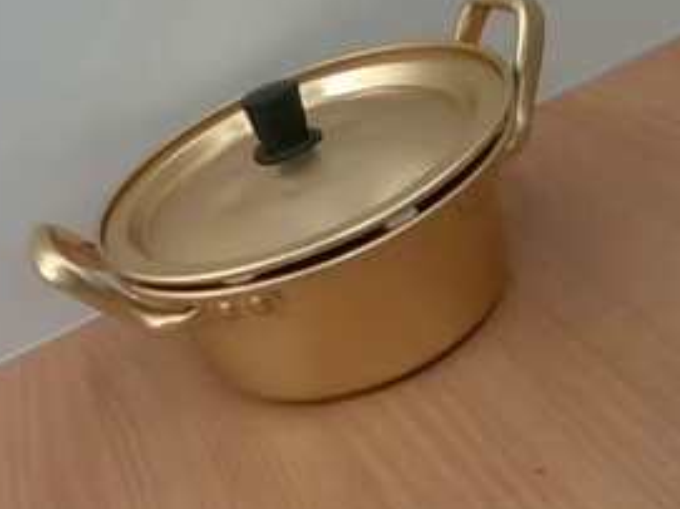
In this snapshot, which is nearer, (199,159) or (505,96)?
(505,96)

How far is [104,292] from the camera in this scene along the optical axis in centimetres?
34.4

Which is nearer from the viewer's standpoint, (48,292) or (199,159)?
(199,159)

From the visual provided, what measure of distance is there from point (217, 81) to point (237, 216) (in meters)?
0.13

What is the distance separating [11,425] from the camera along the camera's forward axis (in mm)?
434

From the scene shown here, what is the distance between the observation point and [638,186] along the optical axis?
42.8cm

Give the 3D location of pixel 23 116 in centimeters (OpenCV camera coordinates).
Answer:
(-14.8, -6.5, 44.6)

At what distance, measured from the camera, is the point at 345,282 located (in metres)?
0.33

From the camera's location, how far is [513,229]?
434 mm

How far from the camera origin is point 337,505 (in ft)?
1.06

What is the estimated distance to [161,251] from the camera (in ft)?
1.20

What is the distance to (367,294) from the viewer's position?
1.096 ft

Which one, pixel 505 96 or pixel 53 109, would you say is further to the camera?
pixel 53 109

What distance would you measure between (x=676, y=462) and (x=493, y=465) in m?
0.05

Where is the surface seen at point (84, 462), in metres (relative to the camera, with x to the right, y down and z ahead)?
(-0.106, 0.087, 0.391)

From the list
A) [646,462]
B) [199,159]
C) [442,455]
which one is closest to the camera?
[646,462]

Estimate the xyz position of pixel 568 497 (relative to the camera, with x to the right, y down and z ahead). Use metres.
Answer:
(0.066, 0.072, 0.295)

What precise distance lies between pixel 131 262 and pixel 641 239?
0.635ft

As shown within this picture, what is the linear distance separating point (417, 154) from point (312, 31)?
0.500 ft

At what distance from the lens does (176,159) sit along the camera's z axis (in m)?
0.43

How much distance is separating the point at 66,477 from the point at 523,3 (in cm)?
25.6

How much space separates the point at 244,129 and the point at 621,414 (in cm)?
20.7

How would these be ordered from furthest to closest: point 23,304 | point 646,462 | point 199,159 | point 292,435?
point 23,304 > point 199,159 > point 292,435 > point 646,462
